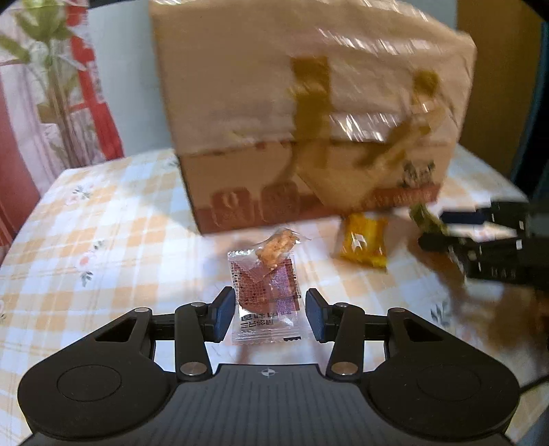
From this vantage point, how far off is the spot at pixel <379, 250>? A rough figure will do.
22 centimetres
How much farther away does the spot at pixel <106, 168> sit than the box @ <309, 130>? A rough figure will do.
21 centimetres
Would you say the spot at pixel <299, 274> or the point @ <277, 245> is farther from the camera?
The spot at pixel <299, 274>
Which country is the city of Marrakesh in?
Morocco
quick check: the spot at pixel <403, 161> or the red-brown snack @ <265, 291> closer to cam?
The red-brown snack @ <265, 291>
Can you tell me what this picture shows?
A black gripper is at a small wrapped packet on a pale wood-look table, with a big cardboard box behind it.
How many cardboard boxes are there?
One
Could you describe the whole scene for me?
A pale tabletop with a wood-grain look holds a few small wrapped packets in front of a large brown cardboard box. Two black gripper fingers reach in from the bottom edge around a reddish-brown packet, and another black device is visible on the right. There is a colourful pattern in the background at the upper left.
